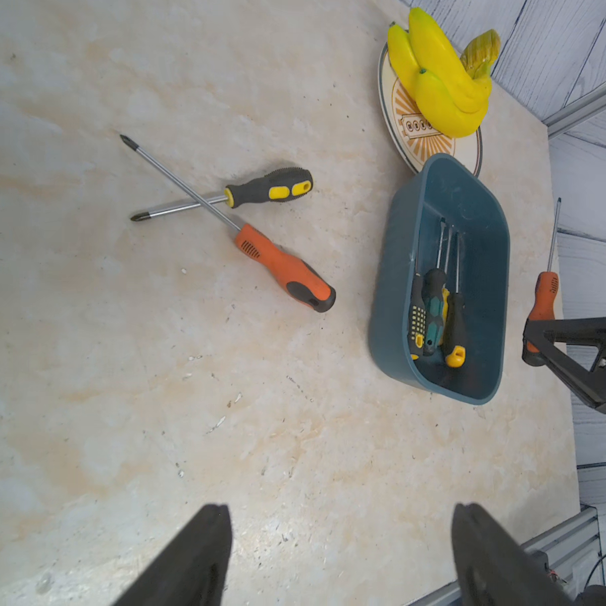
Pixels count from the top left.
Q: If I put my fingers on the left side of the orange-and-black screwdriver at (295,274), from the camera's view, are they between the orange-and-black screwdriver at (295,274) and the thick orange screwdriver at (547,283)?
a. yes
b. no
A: b. no
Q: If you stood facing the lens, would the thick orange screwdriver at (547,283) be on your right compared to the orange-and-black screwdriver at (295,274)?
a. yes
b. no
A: b. no
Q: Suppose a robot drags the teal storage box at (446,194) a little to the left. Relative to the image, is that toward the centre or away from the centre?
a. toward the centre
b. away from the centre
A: a. toward the centre
